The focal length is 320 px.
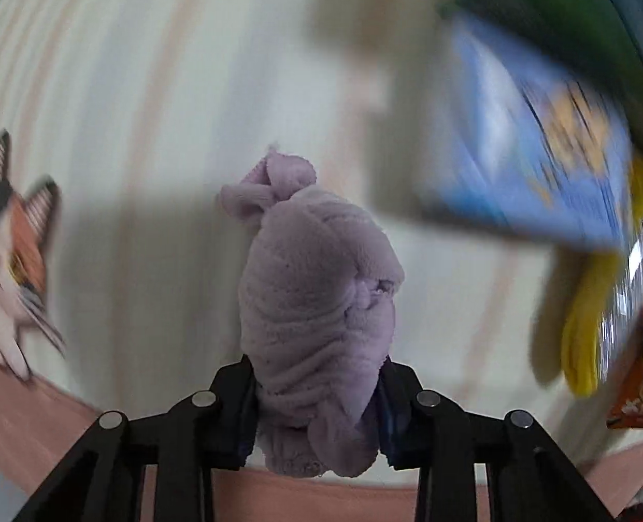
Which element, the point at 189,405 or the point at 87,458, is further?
the point at 189,405

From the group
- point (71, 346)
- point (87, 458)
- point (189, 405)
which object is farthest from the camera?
point (71, 346)

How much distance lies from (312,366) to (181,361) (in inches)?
4.39

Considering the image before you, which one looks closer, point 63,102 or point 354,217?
point 354,217

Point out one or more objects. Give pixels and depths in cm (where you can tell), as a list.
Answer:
- rolled lilac plush cloth [315,296]: 8.1 cm
- blue tissue pack [538,162]

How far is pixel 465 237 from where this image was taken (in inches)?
5.82

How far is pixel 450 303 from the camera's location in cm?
15.6

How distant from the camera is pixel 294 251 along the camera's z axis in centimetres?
8.0

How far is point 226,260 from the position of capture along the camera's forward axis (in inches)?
5.89

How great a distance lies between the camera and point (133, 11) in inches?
4.65

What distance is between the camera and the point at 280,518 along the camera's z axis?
0.618ft

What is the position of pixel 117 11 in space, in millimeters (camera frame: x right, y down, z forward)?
(-122, -150, 117)

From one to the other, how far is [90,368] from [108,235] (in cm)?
9.3

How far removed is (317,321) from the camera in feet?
0.267

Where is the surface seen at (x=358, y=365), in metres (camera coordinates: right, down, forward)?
(0.010, 0.028, 0.081)

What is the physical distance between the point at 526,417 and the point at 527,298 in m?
0.116

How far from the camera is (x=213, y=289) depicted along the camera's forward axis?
0.500 feet

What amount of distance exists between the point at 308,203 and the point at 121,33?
0.164 m
